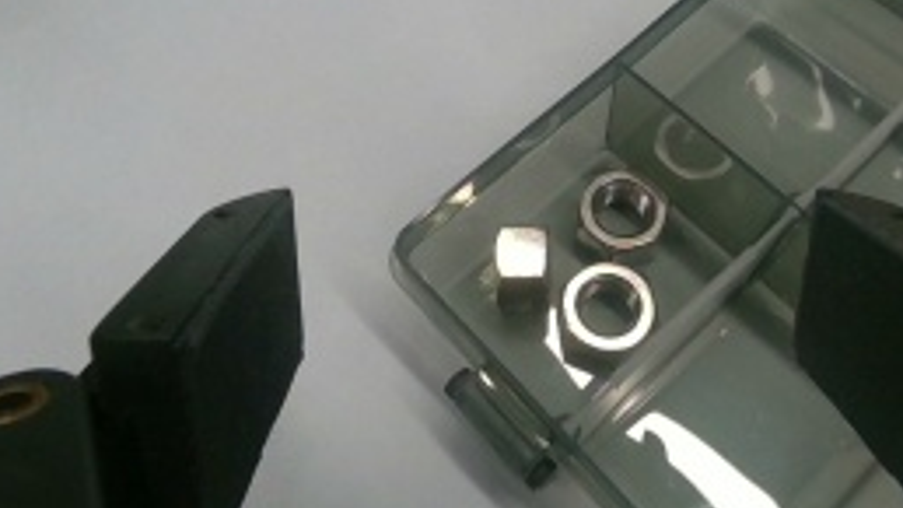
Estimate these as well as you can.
Can you tell whether the small shiny metal nut located at column 607, row 285 is broader than 9.6 millimetres? (yes/no)
Yes

